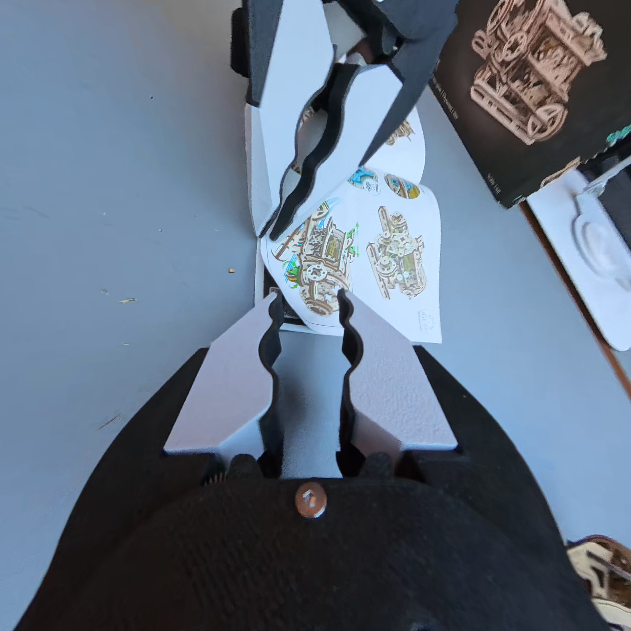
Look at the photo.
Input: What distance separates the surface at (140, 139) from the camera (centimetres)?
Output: 15.9 cm
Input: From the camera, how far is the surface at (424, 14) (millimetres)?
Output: 112 mm
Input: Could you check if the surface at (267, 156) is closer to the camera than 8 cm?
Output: no
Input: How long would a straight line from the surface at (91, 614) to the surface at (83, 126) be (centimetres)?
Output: 21.0 cm
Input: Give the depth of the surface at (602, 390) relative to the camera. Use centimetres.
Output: 25.9 cm
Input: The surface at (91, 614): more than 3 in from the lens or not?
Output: no
